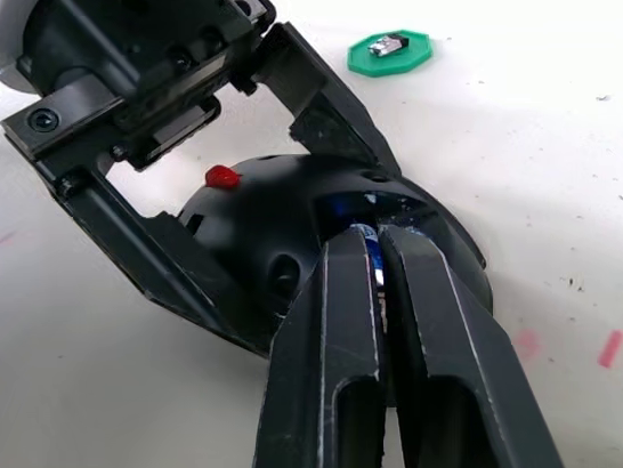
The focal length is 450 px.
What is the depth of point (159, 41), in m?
0.115
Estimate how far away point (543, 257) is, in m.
0.129
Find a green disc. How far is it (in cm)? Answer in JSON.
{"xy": [363, 62], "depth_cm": 23.4}
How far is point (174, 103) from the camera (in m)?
0.128
